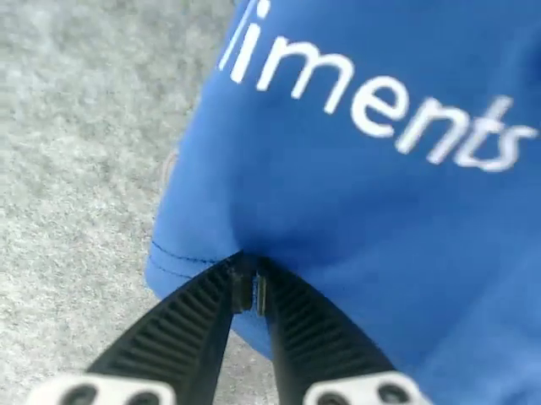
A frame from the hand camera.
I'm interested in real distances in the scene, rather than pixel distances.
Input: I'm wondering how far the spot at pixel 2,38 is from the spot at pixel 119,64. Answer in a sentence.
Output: It's about 0.045 m.
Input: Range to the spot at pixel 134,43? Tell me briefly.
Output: Estimated at 0.139 m.
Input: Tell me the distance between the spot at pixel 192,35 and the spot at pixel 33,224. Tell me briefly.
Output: 0.126 m
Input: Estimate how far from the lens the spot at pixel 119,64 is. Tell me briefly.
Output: 0.143 m.
